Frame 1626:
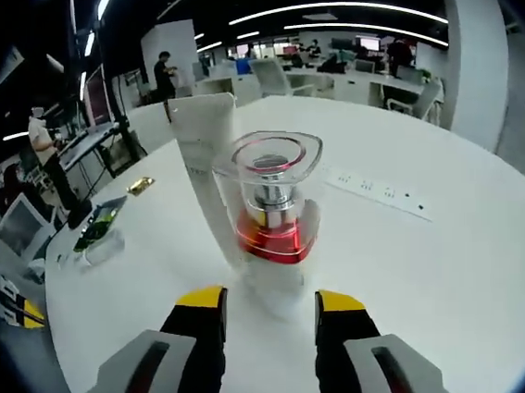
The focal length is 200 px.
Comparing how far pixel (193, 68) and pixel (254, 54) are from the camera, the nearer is pixel (193, 68).
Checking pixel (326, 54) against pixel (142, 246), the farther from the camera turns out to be pixel (326, 54).
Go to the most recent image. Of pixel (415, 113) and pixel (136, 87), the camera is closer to pixel (415, 113).
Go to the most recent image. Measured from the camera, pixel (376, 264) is 0.2 metres away.
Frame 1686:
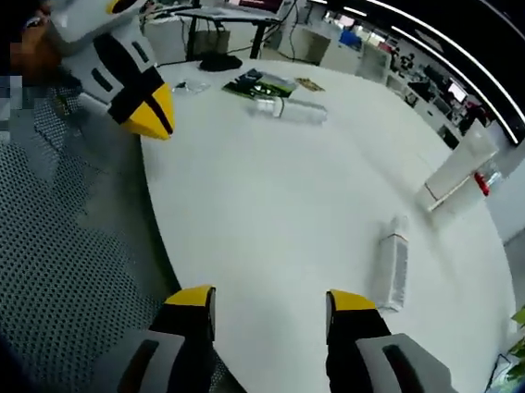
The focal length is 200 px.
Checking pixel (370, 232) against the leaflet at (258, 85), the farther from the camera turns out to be the leaflet at (258, 85).
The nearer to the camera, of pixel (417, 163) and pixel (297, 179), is pixel (297, 179).
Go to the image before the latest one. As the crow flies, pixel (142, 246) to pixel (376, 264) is 0.3 metres.
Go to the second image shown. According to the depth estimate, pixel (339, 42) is 1.9 metres from the camera.
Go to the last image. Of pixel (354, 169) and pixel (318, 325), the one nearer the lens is pixel (318, 325).
